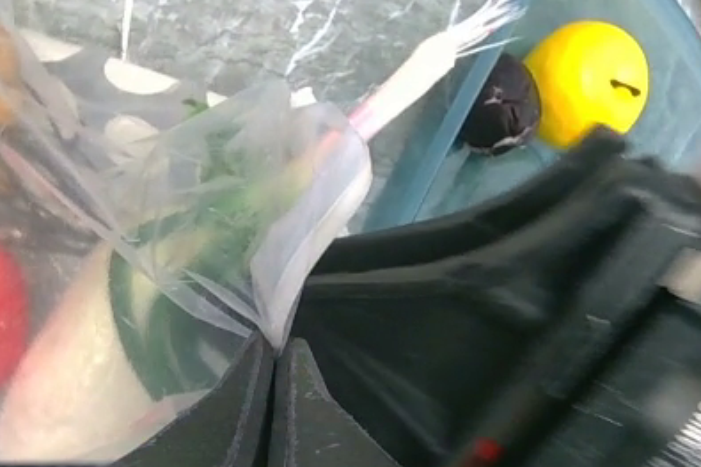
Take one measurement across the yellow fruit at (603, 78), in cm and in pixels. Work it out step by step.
True size ≈ 6.8 cm
Edges: (539, 90), (646, 71)
Size in pixels = √((646 - 539)² + (90 - 71)²) = 109 px
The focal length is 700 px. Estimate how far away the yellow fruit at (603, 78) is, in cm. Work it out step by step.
Depth = focal length · true size / size in pixels = 700 · 6.8 / 109 = 43.7 cm
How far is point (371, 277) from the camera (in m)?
0.170
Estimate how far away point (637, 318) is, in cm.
14.6
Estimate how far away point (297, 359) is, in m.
0.127
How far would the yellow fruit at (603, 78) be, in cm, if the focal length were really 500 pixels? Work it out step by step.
Depth = focal length · true size / size in pixels = 500 · 6.8 / 109 = 31.2 cm
